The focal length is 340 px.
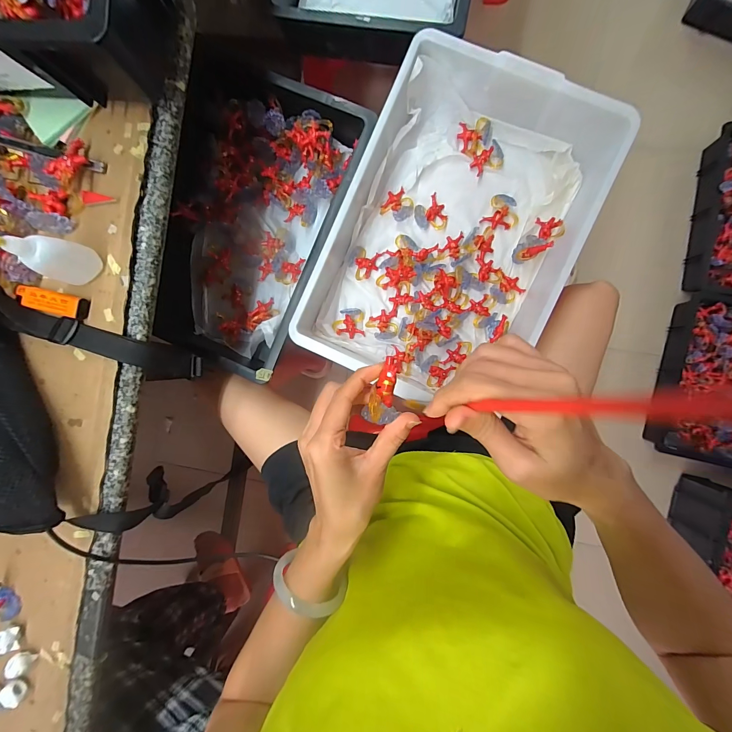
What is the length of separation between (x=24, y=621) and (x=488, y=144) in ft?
3.071

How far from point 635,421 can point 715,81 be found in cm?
101.4

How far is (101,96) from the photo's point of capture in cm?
34.6

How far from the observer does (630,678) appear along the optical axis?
7.01 inches

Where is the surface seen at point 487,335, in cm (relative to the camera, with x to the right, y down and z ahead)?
(21.0, -5.2, 58.7)

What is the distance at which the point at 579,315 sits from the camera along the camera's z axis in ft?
1.819

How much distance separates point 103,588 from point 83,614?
0.037 meters

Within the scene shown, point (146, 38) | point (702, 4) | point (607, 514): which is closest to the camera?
point (607, 514)

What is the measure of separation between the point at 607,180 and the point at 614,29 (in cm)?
96.9

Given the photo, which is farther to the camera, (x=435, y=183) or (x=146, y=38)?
(x=435, y=183)

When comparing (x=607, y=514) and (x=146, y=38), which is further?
(x=146, y=38)

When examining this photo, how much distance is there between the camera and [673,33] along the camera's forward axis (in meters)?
1.005

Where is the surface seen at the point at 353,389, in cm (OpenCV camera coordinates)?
(-1.0, 1.8, 25.7)

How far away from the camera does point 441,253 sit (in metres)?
0.594

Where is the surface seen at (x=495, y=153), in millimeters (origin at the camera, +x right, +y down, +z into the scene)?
(219, -359, 574)

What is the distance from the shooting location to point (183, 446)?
1.202 m

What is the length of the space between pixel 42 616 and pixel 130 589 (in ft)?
2.883

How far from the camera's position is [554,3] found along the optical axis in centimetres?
106.8

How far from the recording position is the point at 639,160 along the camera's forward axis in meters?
1.043

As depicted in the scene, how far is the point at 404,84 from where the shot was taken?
0.506 m

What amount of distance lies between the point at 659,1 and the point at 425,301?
4.493 ft

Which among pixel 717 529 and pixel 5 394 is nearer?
pixel 5 394

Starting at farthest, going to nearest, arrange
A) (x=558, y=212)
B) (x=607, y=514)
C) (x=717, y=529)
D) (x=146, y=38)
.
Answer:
1. (x=717, y=529)
2. (x=558, y=212)
3. (x=146, y=38)
4. (x=607, y=514)
